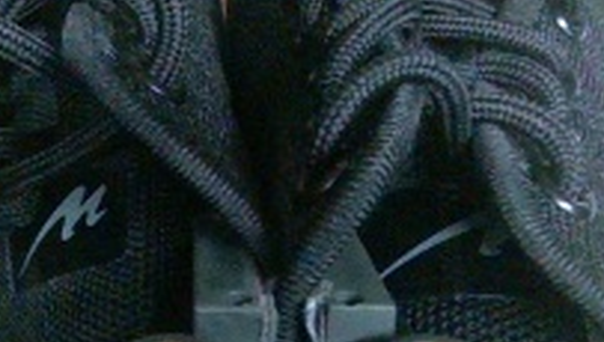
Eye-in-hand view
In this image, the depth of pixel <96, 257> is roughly 0.100 m.
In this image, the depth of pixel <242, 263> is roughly 0.087 m.
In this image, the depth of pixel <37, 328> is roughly 0.098 m.
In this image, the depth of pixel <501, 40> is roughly 0.110 m.
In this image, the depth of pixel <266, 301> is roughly 0.081 m.
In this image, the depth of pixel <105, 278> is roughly 0.098 m.
